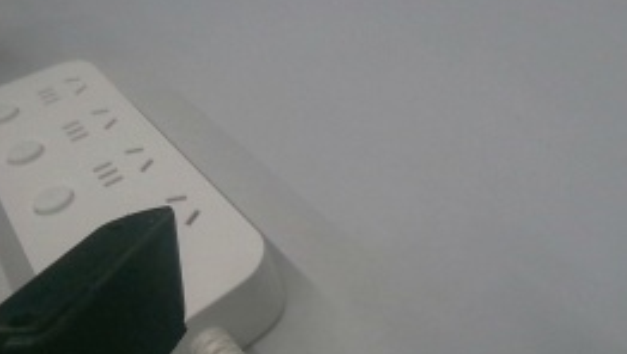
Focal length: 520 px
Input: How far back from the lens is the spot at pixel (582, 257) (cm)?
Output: approximately 19.5 cm
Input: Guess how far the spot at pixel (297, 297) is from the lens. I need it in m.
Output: approximately 0.199 m
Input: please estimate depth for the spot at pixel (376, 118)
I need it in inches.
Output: approximately 11.0 in
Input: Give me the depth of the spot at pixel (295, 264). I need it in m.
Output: approximately 0.213 m
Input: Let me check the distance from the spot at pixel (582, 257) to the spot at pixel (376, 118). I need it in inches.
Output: approximately 5.0 in
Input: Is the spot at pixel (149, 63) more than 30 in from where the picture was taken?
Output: no
